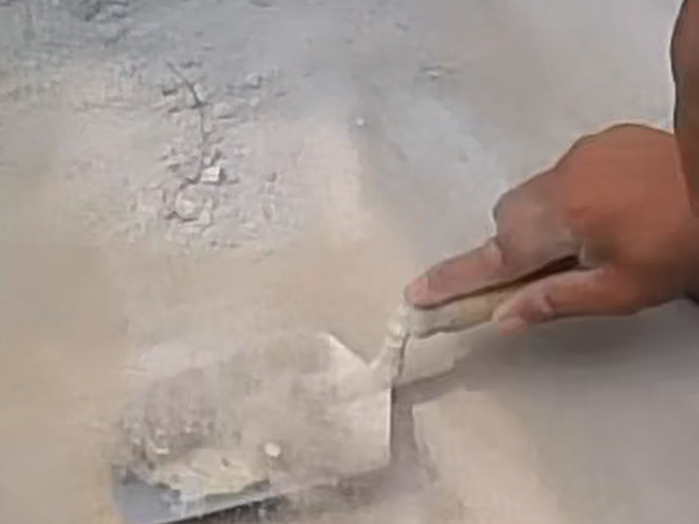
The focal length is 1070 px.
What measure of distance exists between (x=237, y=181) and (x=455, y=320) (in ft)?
0.592

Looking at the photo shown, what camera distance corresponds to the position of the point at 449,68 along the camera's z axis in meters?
0.704

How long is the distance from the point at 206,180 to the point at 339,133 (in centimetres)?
9.1

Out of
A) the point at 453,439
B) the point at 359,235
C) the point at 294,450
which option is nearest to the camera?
the point at 294,450

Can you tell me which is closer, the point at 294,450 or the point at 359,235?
the point at 294,450

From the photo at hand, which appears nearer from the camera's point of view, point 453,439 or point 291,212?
point 453,439

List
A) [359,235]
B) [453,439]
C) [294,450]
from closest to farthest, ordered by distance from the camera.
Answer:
1. [294,450]
2. [453,439]
3. [359,235]

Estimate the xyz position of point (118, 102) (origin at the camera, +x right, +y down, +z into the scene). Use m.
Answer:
(-0.143, -0.098, 0.659)

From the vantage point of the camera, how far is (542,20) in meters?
0.737

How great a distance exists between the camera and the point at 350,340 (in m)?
0.571

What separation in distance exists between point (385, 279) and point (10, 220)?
21.6 cm

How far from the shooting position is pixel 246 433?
1.677 ft

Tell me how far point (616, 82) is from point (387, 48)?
0.489 feet

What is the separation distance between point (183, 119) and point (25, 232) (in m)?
0.121

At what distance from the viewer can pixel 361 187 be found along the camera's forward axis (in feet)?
2.103

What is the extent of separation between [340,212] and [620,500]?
221mm

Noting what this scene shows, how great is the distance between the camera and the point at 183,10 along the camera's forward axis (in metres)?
0.706

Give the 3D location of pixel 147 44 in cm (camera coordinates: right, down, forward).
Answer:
(-13.0, -14.0, 68.8)

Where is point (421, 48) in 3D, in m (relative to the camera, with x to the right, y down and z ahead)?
(0.047, -0.140, 0.710)

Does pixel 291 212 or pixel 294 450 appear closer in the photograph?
pixel 294 450

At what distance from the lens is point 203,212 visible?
2.017 ft

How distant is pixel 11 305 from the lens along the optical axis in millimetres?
572

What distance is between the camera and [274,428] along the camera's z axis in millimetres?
513
